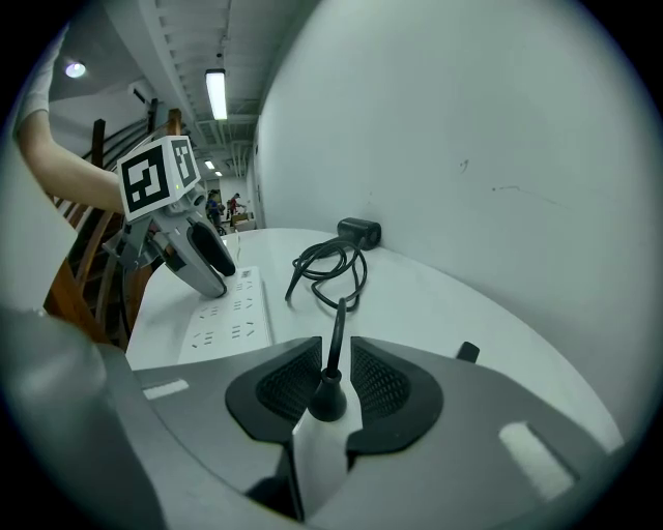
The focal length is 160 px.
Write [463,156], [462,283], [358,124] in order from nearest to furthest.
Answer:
1. [463,156]
2. [462,283]
3. [358,124]

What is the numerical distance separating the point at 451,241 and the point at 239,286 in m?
0.377

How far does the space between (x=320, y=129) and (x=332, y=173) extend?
0.228 m

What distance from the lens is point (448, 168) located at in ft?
0.755

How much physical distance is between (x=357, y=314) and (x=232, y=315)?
0.504 ft

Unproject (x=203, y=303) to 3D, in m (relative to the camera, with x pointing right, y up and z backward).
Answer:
(-0.169, -0.055, -0.166)

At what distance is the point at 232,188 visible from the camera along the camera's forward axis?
389.5 centimetres

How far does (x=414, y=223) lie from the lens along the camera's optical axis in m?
0.326

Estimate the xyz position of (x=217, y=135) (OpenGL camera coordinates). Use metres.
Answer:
(-2.399, 2.612, -2.244)

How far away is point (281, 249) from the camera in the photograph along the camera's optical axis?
0.419 metres

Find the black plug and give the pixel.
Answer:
(326, 400)

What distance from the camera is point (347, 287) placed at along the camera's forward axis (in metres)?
0.256

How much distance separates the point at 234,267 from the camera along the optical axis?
233 mm

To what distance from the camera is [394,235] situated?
386 millimetres

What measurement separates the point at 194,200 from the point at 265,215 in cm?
247.4

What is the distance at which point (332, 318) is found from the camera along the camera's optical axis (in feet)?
0.633

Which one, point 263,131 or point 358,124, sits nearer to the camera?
point 358,124

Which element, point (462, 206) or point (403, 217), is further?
point (403, 217)
